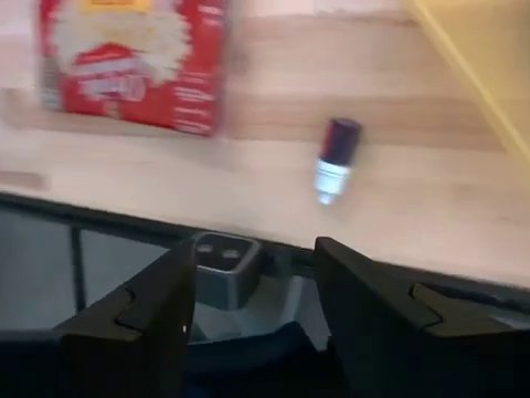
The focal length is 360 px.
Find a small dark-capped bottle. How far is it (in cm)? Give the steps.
Position in the image: (336, 156)
Edge pixels: (322, 202), (347, 120)
Span in pixels = sqrt((347 - 322)^2 + (202 - 120)^2) = 86 px
Real span ≈ 4.9 cm
Distance from the camera = focal length * real span / span in pixels = 360 * 4.9 / 86 = 20.5 cm
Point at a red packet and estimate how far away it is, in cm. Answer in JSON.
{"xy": [134, 55], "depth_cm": 23.3}
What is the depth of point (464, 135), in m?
0.186
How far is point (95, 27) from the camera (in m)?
0.241
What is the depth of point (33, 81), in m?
0.302
